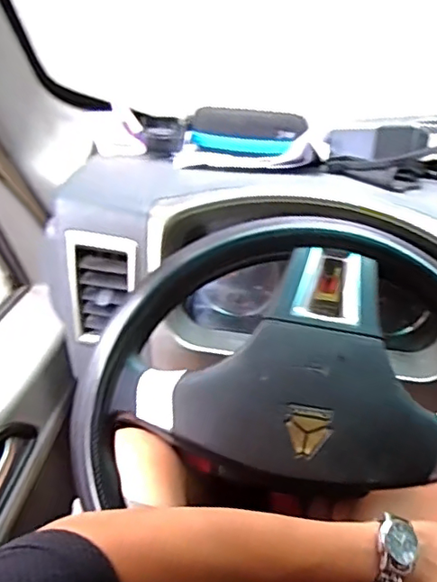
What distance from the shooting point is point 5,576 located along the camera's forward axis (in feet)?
0.995

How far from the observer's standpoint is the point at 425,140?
74.9 cm

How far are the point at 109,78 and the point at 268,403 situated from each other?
1.298 m

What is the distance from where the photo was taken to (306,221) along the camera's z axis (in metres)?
0.557

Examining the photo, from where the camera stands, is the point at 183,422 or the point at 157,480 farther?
the point at 157,480

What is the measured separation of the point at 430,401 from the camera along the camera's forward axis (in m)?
0.628

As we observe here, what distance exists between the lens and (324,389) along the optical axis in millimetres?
486

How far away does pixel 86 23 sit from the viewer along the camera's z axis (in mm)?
1586

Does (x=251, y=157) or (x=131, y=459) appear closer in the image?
(x=131, y=459)

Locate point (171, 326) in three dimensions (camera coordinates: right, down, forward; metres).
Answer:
(-0.051, 0.046, 0.663)

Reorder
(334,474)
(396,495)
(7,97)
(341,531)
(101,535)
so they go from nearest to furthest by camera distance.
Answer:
1. (101,535)
2. (341,531)
3. (334,474)
4. (396,495)
5. (7,97)

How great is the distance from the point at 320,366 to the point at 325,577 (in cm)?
18.8

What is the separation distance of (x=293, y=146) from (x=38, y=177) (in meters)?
0.312

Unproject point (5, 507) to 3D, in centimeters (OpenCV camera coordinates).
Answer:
(-24.2, 24.9, 63.1)

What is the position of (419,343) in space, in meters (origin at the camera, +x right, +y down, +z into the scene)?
(0.260, 0.067, 0.692)

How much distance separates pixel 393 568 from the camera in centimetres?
38.2

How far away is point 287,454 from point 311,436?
0.027m

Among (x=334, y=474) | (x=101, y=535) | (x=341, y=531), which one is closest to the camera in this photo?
(x=101, y=535)

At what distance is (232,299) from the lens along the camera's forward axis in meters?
0.747

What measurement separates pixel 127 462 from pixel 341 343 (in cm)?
30.7

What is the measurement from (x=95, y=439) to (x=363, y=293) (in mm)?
279

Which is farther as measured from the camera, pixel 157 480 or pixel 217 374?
pixel 157 480

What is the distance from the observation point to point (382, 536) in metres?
0.392
